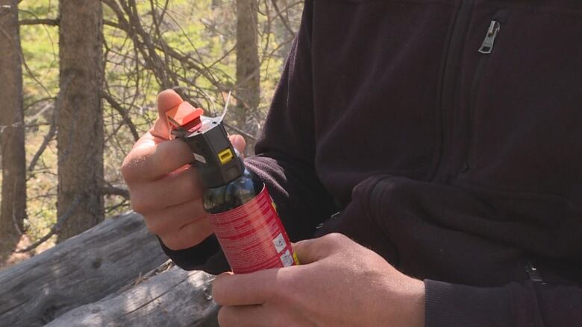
> I'm about to grab the black spray nozzle at (212,152). How wide is it, in millimetres? Digits only.
36
> How wide do my fingers need to spread to hold the bear spray canister at (232,196), in millimetres? Digits only.
52
> Before I pick it up, is the orange safety clip at (183,116) wider than 9.7 millimeters?
Yes
> Please, the length of the jacket zipper at (476,84), in millimetres? Digits only.
143
> please estimate depth for the jacket zipper at (476,84)
(Unit: millimetres) Digits only.
824
